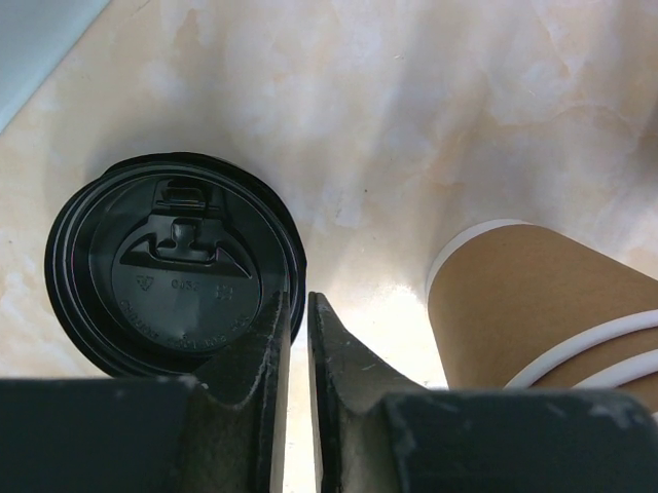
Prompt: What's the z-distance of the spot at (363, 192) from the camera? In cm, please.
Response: 18.2 cm

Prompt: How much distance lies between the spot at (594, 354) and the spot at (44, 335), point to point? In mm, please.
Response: 216 mm

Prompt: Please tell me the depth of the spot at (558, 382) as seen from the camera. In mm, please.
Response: 100 mm

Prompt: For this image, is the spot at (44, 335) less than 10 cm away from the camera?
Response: no

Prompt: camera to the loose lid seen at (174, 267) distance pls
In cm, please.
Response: 16.3 cm

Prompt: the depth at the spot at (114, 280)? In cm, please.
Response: 16.4 cm

